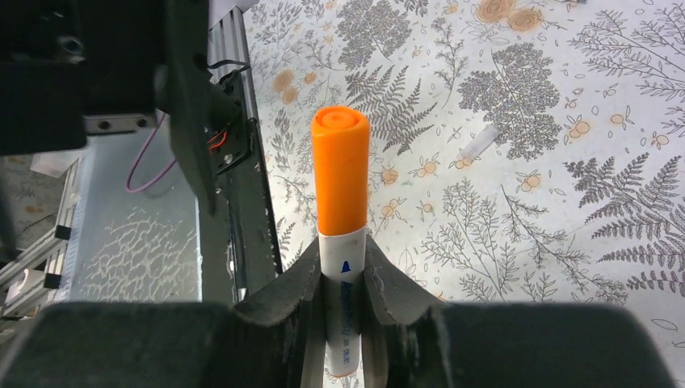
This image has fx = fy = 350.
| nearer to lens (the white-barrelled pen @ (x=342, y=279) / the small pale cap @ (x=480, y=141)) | white-barrelled pen |
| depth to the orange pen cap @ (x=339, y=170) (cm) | 9.0 |
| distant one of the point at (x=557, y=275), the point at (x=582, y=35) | point at (x=582, y=35) |
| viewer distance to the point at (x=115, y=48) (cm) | 18.5 |
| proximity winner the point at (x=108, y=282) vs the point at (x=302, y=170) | point at (x=302, y=170) |
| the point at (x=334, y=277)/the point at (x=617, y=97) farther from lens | point at (x=617, y=97) |
